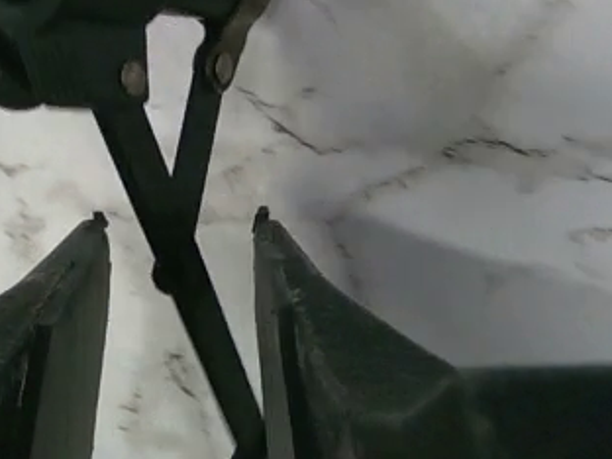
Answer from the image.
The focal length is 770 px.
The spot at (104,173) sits 193 mm from the camera.
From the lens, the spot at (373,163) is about 161 mm away.
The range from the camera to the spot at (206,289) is 148 mm.
